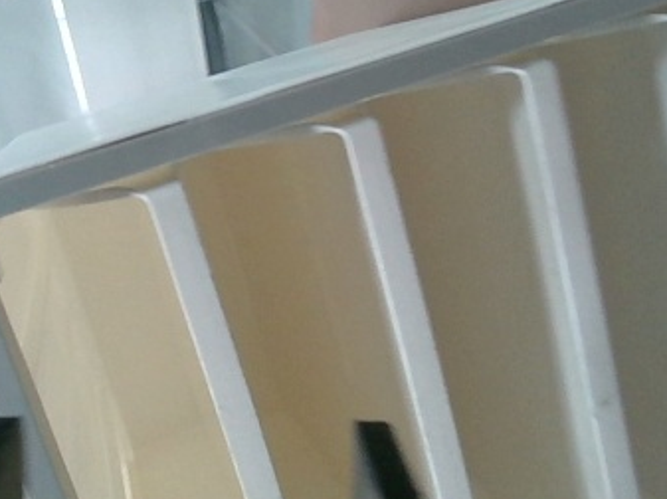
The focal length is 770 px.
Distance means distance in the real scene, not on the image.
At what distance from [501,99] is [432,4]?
24.6cm

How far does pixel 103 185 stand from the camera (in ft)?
0.726

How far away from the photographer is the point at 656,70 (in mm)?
308

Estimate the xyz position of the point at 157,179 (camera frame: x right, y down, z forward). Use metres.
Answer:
(-0.055, -0.022, 0.232)

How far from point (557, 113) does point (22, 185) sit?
0.179m

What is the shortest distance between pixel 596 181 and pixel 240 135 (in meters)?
0.166

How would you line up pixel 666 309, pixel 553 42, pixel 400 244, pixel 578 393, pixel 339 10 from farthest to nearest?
pixel 339 10
pixel 666 309
pixel 578 393
pixel 553 42
pixel 400 244

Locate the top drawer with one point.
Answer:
[107,377]

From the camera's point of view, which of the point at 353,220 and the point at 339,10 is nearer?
the point at 353,220

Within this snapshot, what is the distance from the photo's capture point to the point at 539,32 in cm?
25.5

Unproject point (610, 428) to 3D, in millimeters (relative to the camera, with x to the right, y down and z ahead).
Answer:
(103, 67, 309)

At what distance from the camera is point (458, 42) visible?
24.7cm

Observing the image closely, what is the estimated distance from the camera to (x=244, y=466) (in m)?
0.254

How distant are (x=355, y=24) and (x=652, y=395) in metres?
0.382

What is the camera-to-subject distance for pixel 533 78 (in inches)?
10.49

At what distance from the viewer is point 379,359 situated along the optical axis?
299 millimetres

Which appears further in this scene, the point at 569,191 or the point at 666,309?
the point at 666,309

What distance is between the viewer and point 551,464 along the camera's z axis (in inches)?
14.09
